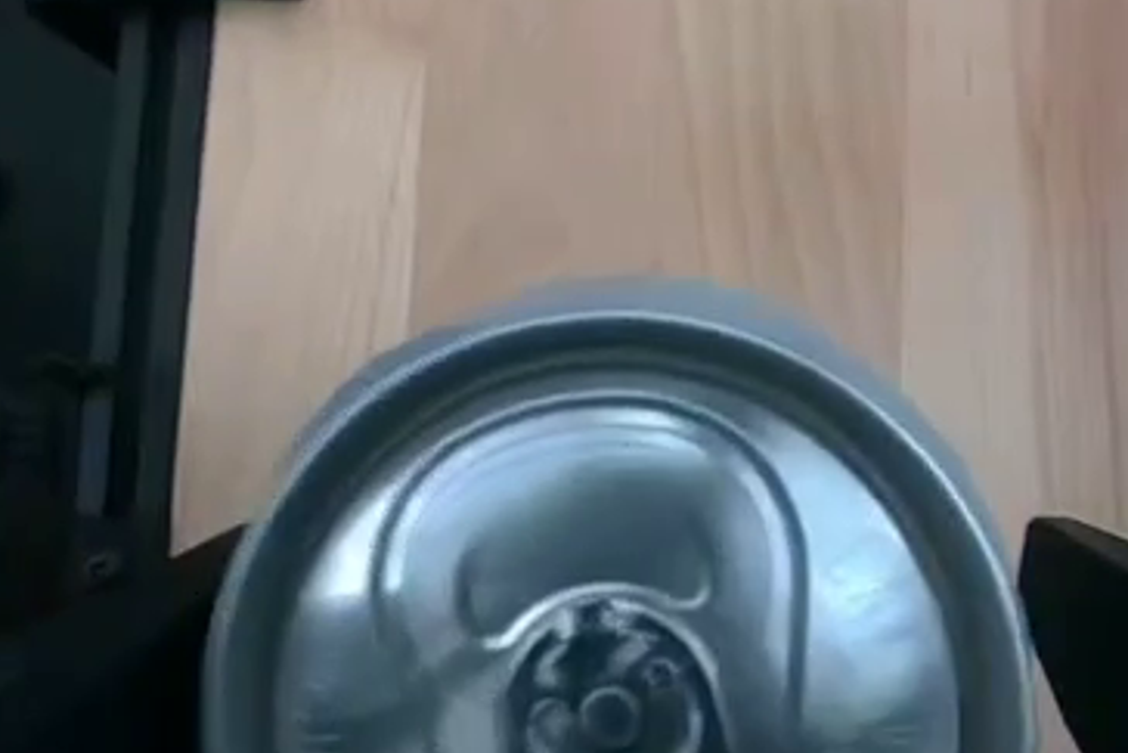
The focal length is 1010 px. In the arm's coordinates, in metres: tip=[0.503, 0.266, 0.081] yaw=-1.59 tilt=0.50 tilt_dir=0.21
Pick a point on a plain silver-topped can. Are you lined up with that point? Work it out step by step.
Plain silver-topped can: pixel (621, 655)
Where the gripper would land: (673, 539)
Gap right in the picture ≈ -0.004 m
Gap up in the picture ≈ -0.008 m
Picture right, in the arm's axes = (cos(yaw), sin(yaw)) = (cos(-1.59), sin(-1.59)) = (-0.019, -1.000)
Picture up, in the arm's axes = (-sin(yaw), cos(yaw)) = (1.000, -0.019)
Move = gap right * picture right + gap up * picture up = -0.004 * (-0.019, -1.000) + (-0.008) * (1.000, -0.019) = (-0.008, 0.004) m
Goal = tip + move = (0.503, 0.266) + (-0.008, 0.004) = (0.495, 0.270) m
Length of the move = sqrt((-0.008)^2 + 0.004^2) = 0.009 m
Lined up (within 0.02 m)? 0.009 < 0.02, so yes
